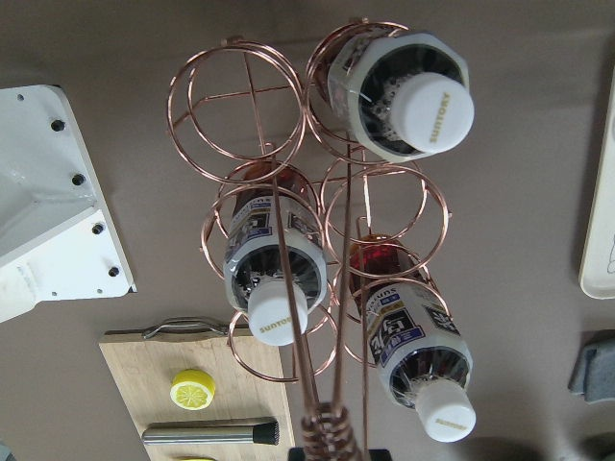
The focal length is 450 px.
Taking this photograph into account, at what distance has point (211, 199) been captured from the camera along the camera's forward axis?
1.637ft

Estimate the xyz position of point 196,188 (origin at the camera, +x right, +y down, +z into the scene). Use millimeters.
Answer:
(-123, -49, 493)

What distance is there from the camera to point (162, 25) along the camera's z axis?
0.41 m

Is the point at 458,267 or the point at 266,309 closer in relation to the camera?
the point at 266,309

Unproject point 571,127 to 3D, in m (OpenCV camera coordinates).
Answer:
(0.262, -0.105, 0.443)

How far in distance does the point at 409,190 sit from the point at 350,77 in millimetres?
255

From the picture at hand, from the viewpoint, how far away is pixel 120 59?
1.395ft

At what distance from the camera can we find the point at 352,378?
635 mm

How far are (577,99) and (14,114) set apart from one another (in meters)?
0.55

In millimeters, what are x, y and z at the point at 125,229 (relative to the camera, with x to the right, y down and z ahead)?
(-213, -5, 522)

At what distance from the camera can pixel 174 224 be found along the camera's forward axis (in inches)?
20.32

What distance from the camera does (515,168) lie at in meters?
0.47

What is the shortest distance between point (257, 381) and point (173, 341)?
128 mm

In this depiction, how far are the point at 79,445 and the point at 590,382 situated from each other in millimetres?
788

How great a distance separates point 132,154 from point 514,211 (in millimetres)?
419

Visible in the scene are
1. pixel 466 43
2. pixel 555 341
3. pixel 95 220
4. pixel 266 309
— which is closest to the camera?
pixel 266 309

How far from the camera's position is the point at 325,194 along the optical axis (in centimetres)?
48.7

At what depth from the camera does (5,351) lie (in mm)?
633

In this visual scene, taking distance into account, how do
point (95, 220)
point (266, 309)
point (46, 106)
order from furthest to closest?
point (95, 220) > point (46, 106) > point (266, 309)

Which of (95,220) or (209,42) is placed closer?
(209,42)

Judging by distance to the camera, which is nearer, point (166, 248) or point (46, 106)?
point (46, 106)

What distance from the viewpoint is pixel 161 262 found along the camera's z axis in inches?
21.43

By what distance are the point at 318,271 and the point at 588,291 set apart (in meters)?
0.42
